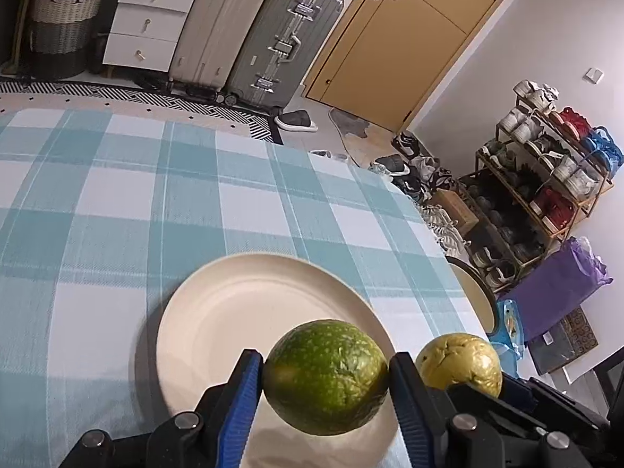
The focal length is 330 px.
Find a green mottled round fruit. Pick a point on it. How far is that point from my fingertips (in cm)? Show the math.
Where the fingertips would meet: at (326, 358), depth: about 13.1 cm
Green mottled round fruit: at (327, 384), depth: about 11.2 cm
Ahead = object depth - fingertip depth = 11.2 - 13.1 = -1.9 cm
Right of the fingertips: about 0.0 cm
Down from the fingertips: about 0.5 cm
Straight-line distance = sqrt(ahead^2 + right^2 + down^2) = sqrt((-1.9)^2 + 0.0^2 + 0.5^2) = 2.0 cm
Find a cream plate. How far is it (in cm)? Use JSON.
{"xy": [239, 323], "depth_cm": 28.3}
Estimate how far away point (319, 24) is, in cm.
136.1
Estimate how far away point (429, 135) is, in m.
2.584
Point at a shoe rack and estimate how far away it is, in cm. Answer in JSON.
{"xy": [542, 190], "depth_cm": 148.9}
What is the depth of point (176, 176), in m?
0.362
